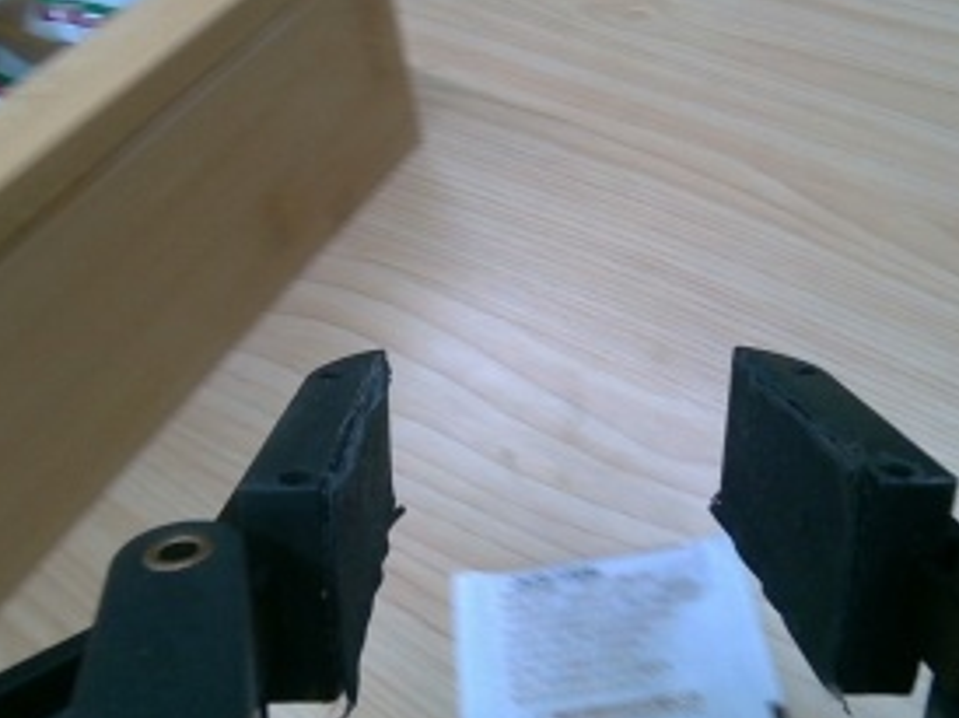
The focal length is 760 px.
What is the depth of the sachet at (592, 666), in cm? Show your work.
True size ≈ 7.1 cm
Edge pixels: (455, 678), (769, 652)
Size in pixels = √((769 − 455)² + (678 − 652)²) = 315 px
Depth = focal length × true size ÷ size in pixels = 760 × 7.1 ÷ 315 = 17.1 cm
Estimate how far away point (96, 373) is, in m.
0.186
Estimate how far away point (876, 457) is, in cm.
7.3
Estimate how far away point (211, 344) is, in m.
0.219
